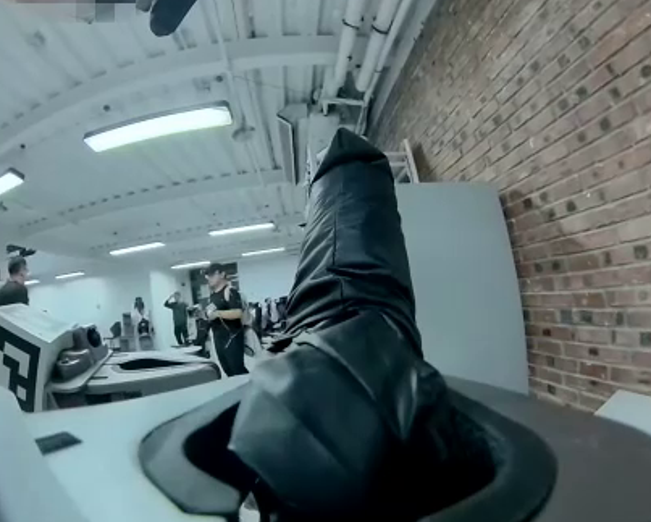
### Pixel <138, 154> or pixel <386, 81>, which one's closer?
Pixel <386, 81>

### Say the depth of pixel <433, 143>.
~3.9 ft

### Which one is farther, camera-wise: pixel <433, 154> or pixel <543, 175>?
Pixel <433, 154>

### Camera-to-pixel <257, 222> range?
~11.8 ft

